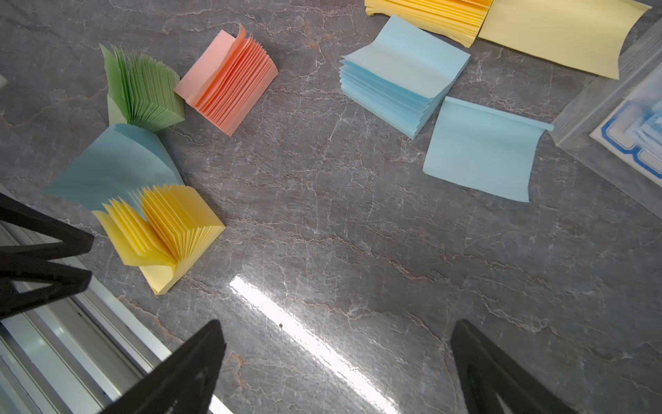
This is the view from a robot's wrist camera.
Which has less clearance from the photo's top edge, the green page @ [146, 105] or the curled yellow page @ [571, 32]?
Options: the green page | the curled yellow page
the curled yellow page
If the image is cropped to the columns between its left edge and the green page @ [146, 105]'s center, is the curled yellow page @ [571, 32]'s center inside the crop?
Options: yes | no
no
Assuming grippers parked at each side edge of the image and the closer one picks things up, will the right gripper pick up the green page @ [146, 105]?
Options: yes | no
no
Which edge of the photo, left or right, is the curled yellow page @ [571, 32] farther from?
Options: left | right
left
